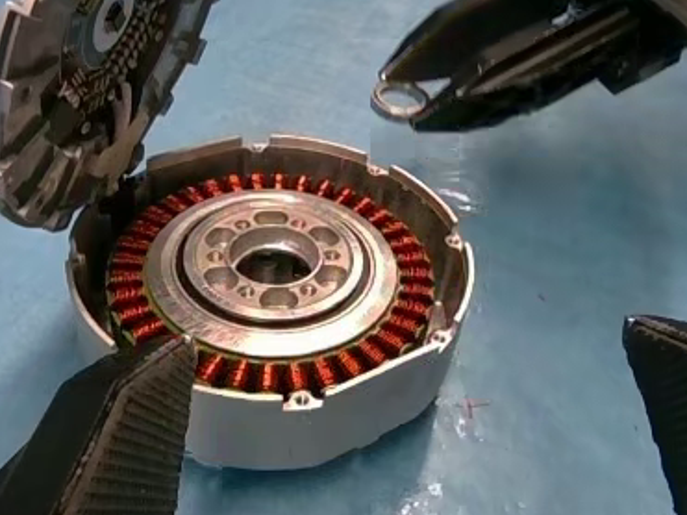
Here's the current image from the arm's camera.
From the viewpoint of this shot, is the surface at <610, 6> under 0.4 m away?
yes
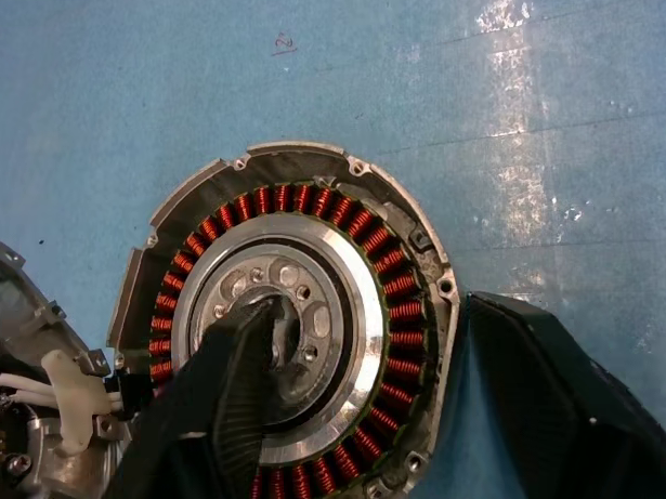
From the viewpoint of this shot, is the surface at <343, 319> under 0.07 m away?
no
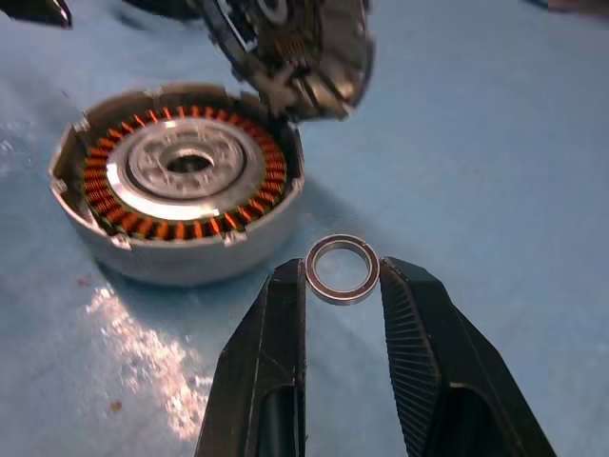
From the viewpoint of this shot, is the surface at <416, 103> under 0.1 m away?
no
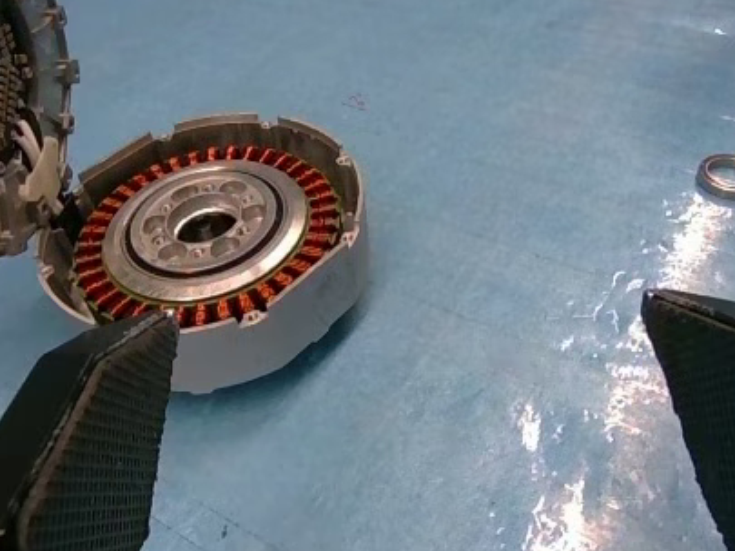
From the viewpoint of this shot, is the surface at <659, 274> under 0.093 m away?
no
